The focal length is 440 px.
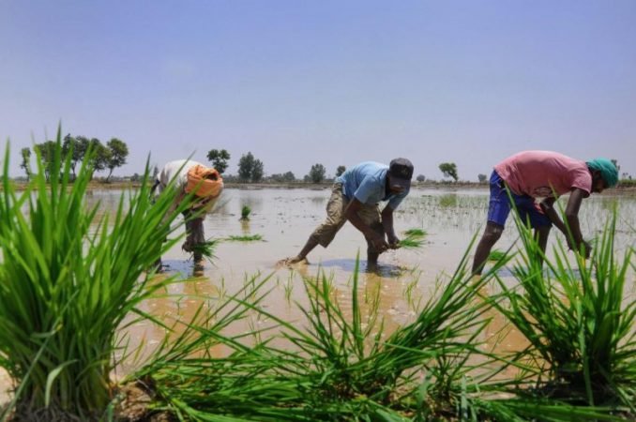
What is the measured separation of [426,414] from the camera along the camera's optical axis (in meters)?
1.10

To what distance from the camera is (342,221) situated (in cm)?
503

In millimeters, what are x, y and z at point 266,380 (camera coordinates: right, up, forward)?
(-134, -443, 1161)

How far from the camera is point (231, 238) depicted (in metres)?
6.64

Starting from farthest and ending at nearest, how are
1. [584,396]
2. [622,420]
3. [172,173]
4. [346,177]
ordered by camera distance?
[346,177] → [172,173] → [584,396] → [622,420]

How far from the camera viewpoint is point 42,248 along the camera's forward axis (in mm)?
933

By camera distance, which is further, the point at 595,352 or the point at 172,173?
the point at 172,173

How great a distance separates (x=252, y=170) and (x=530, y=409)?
245 feet

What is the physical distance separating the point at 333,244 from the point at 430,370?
5.81 metres

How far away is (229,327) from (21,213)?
1.93 metres

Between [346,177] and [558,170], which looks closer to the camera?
[558,170]

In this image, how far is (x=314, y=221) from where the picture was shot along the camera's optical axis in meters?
10.6

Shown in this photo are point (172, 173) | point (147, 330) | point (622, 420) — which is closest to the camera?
point (622, 420)

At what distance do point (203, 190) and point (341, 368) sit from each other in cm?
313

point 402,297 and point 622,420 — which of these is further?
point 402,297

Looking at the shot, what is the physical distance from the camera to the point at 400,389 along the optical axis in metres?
1.25

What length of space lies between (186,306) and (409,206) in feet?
45.7

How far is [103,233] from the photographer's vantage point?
0.96m

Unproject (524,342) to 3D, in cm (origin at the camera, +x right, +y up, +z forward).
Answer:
(118, -75, 253)

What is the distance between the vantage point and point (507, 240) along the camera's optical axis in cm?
722

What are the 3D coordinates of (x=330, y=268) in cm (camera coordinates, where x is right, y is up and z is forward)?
(14, -64, 491)

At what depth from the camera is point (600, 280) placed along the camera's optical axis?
1.12 metres

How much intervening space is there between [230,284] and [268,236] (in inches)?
142
